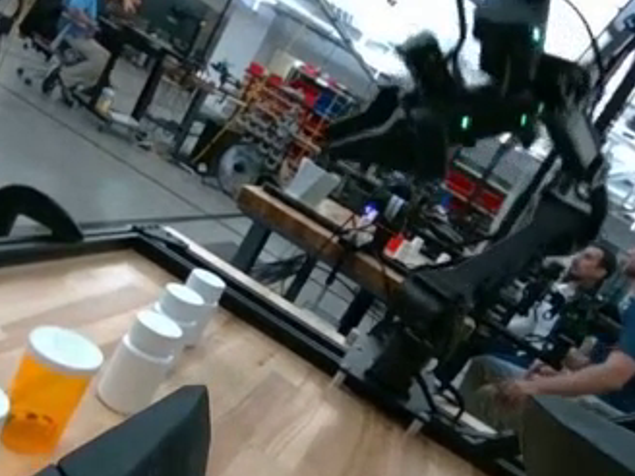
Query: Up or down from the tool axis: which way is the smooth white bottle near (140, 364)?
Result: In the tool frame, the vertical direction toward the smooth white bottle near (140, 364) is down.
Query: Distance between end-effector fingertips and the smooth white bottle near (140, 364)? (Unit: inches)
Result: Around 14.6 in to the smooth white bottle near (140, 364).
